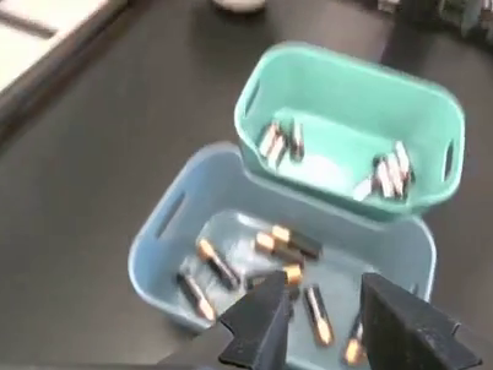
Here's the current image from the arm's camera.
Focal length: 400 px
Work out how far the gripper fingertips are from the teal bin located at (362, 105). (in cm) Answer in a sentence.
=> Distance from the claw tips to the teal bin located at (362, 105) is estimated at 37.2 cm.
Work out how far the gripper fingertips are from the black-and-copper battery located at (209, 255). (in cm) Answer in a sentence.
=> Distance from the claw tips to the black-and-copper battery located at (209, 255) is estimated at 24.5 cm.
Work out how far the gripper fingertips are from the blue bin located at (220, 203). (in cm) Answer in a sentence.
=> Distance from the claw tips to the blue bin located at (220, 203) is estimated at 26.7 cm.
